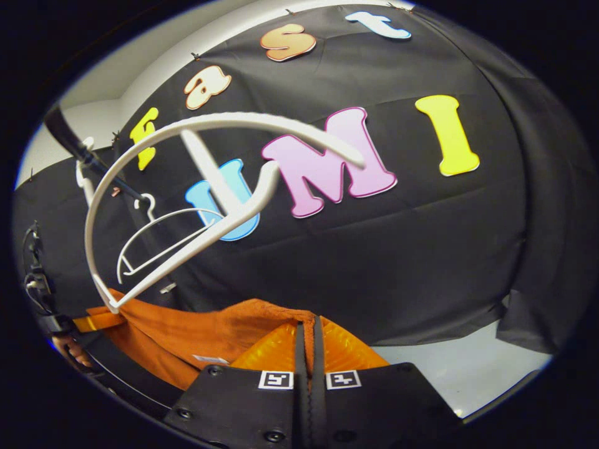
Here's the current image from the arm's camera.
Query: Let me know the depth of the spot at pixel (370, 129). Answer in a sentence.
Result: I'd estimate 0.505 m.
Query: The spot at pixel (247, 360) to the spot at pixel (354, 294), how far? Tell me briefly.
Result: Roughly 0.765 m in a straight line.
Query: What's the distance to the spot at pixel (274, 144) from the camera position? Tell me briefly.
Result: Somewhere near 0.607 m.
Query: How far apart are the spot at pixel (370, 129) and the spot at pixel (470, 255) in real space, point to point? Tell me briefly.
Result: Roughly 0.642 m.
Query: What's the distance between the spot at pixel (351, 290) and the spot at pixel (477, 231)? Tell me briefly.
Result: Close to 0.567 m.
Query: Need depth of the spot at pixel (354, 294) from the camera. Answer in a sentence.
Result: It's 0.753 m away.
